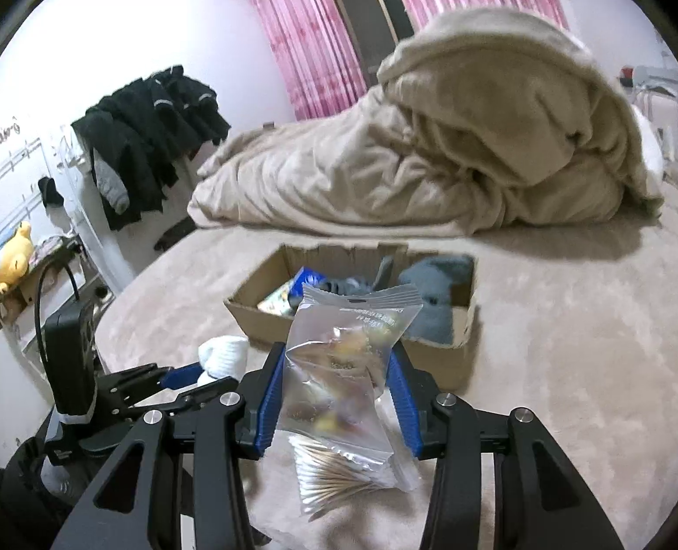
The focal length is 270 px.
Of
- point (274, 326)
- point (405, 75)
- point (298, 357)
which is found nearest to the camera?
point (298, 357)

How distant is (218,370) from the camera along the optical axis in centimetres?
20.1

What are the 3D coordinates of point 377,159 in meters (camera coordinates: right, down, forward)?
(0.063, -0.187, 0.408)

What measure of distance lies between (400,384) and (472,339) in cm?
19.4

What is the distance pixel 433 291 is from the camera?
243mm

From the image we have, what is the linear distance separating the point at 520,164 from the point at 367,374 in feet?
1.183

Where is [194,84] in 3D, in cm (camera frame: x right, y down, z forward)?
(-99.9, -133.0, 131.9)

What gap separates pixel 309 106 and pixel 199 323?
115.99 inches

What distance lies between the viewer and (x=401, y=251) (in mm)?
287

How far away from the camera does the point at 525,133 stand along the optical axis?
240 millimetres

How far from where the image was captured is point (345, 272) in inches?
13.34

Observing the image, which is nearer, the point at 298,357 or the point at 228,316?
the point at 298,357

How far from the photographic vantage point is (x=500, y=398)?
183mm

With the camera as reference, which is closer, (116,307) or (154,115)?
(116,307)

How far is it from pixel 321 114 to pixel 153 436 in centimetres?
313.1

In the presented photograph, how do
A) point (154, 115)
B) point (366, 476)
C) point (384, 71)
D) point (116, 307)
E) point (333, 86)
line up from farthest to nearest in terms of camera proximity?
point (333, 86) > point (154, 115) > point (116, 307) > point (384, 71) > point (366, 476)

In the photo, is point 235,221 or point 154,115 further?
point 154,115

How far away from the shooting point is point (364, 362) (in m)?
0.114

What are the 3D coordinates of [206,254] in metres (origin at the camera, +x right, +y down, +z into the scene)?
(-0.339, -0.054, 0.628)

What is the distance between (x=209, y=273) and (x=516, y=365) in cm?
55.9

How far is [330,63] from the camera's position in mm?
2164

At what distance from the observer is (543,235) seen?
0.338 meters

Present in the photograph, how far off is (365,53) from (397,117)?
105.76 inches
